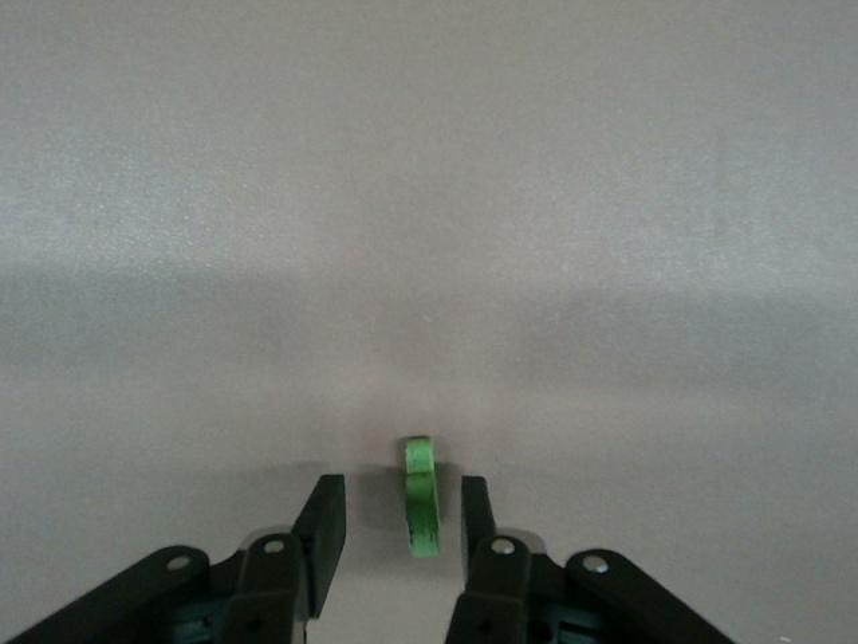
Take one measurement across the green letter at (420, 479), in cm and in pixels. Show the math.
Actual size ≈ 3.7 cm
Opposite edges: (418, 436), (425, 555)
Apparent size = √((425 - 418)² + (555 - 436)²) = 119 px
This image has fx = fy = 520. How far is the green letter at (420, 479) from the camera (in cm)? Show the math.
Depth = focal length × actual size / apparent size = 520 × 3.7 / 119 = 16.2 cm
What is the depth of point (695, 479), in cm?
17.0
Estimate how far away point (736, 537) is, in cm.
17.2
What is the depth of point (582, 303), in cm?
16.3
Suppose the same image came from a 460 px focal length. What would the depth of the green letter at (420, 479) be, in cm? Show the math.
Depth = focal length × actual size / apparent size = 460 × 3.7 / 119 = 14.3 cm
